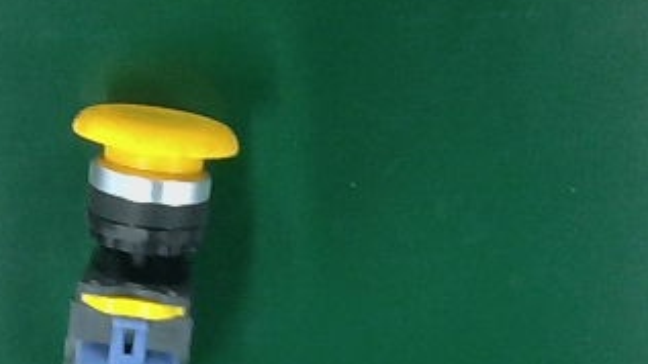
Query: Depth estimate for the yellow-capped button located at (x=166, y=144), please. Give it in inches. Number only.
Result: 8.8
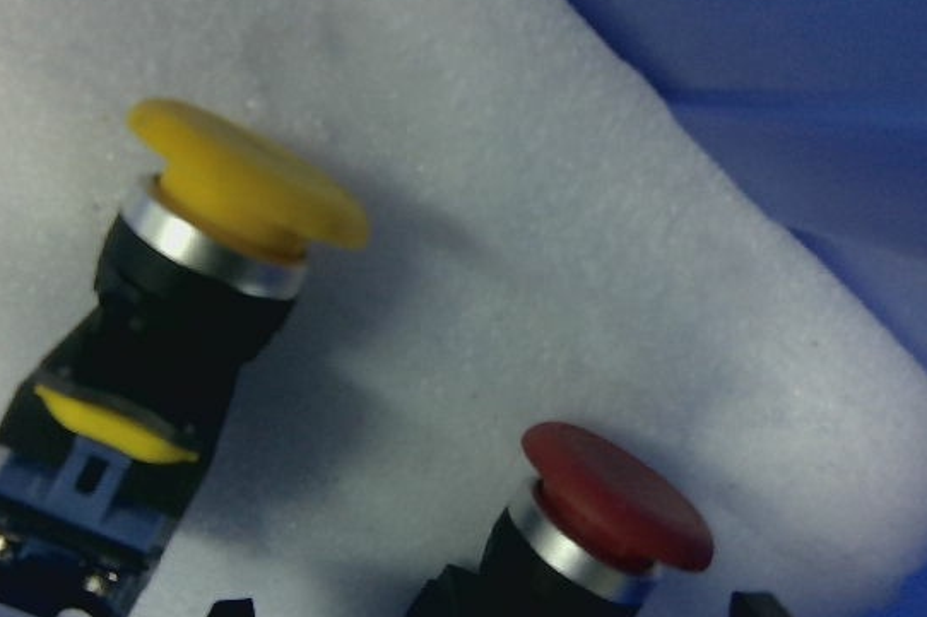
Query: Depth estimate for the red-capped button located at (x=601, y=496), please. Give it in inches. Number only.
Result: 5.4
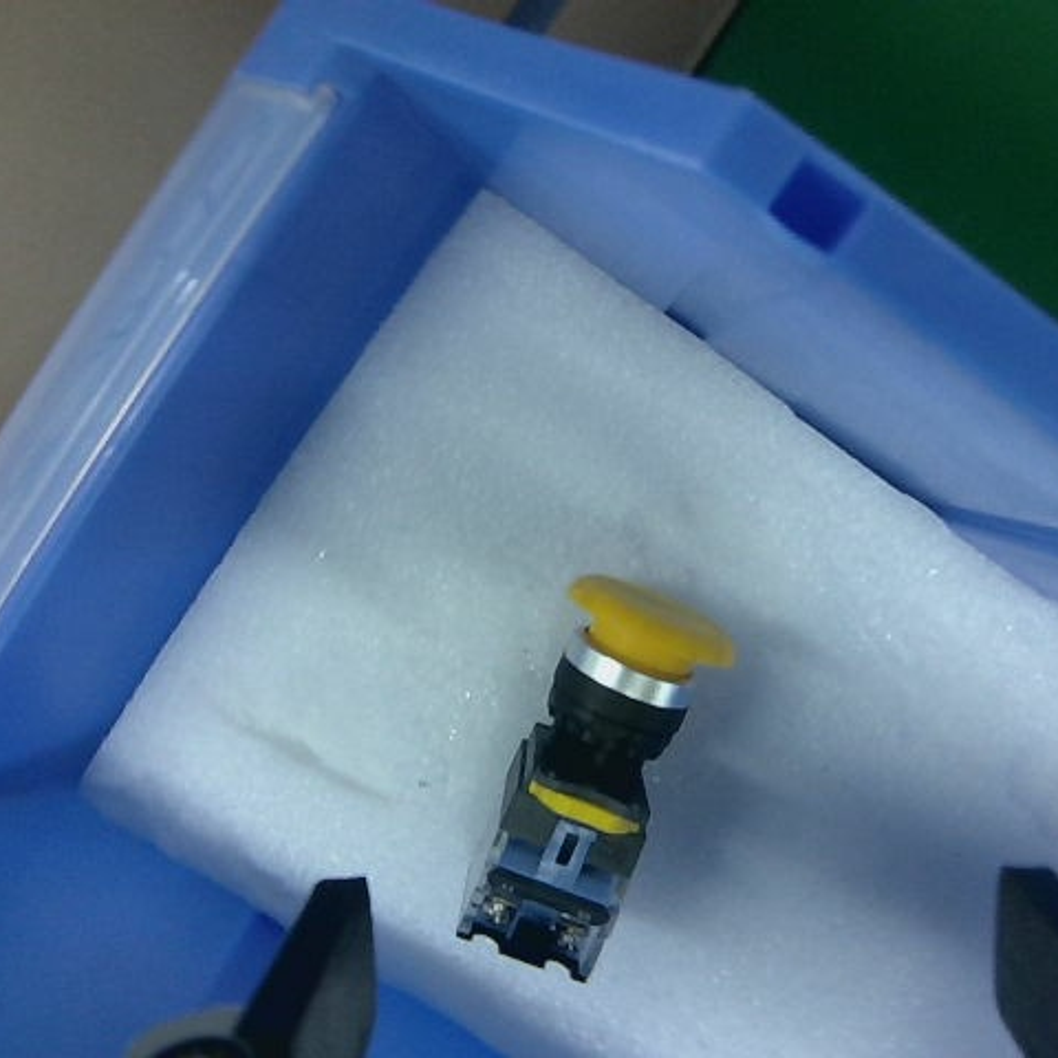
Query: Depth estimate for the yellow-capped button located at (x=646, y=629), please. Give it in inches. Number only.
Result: 8.4
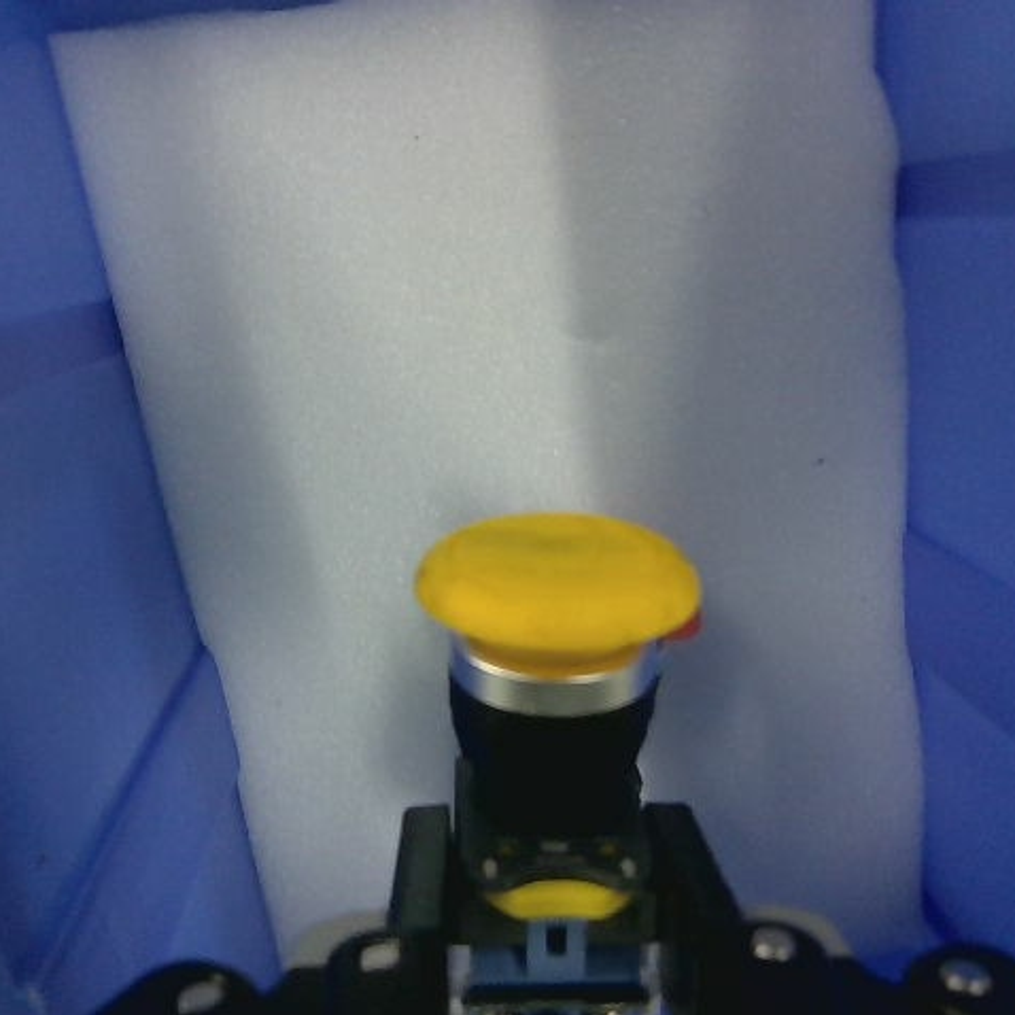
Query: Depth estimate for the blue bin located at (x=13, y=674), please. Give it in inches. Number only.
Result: 5.9
